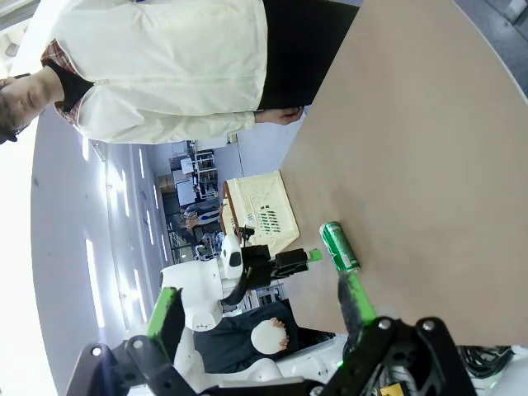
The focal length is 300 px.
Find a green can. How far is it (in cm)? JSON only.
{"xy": [341, 253], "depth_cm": 67.4}
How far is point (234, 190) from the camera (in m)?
1.000
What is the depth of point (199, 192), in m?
5.111
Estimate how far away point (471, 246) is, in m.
0.345
